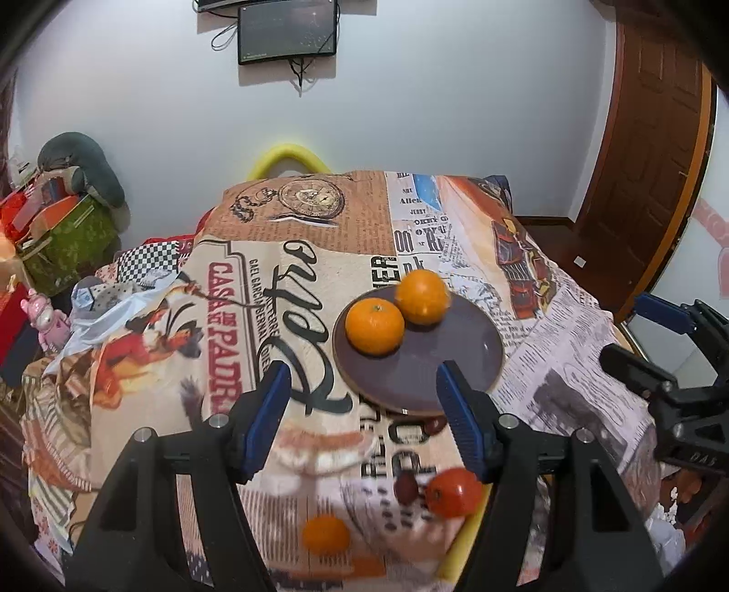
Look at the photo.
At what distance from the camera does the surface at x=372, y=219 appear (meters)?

Depth: 0.508m.

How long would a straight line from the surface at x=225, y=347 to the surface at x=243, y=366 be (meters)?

About 0.030m apart.

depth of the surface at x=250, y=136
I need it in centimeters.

100.8cm.

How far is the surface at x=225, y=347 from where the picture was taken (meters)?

0.280m or so.

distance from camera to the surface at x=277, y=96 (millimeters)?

Estimated at 920mm.

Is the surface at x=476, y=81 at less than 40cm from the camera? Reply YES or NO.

NO

